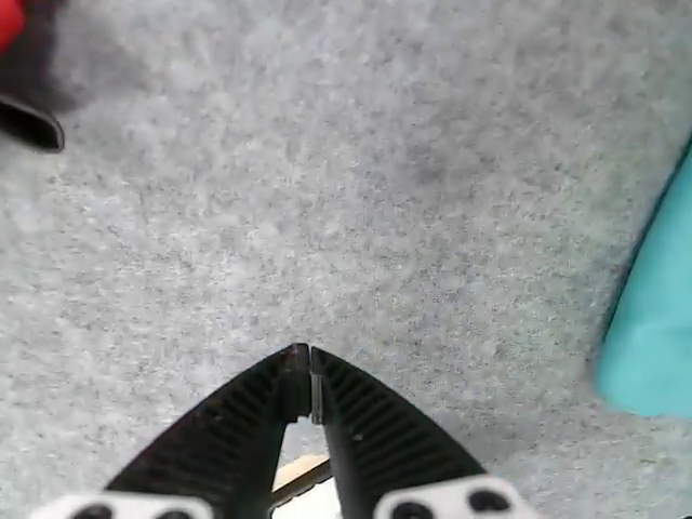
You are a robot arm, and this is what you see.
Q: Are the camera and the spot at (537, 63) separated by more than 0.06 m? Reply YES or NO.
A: YES
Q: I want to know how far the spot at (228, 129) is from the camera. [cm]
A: 14.8 cm or so.
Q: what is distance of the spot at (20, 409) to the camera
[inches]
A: It's roughly 8.5 in from the lens.
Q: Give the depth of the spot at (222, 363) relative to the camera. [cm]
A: Around 20.5 cm.
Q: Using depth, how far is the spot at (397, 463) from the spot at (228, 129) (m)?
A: Straight line: 0.106 m.
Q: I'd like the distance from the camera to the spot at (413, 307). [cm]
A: Somewhere near 19.2 cm.
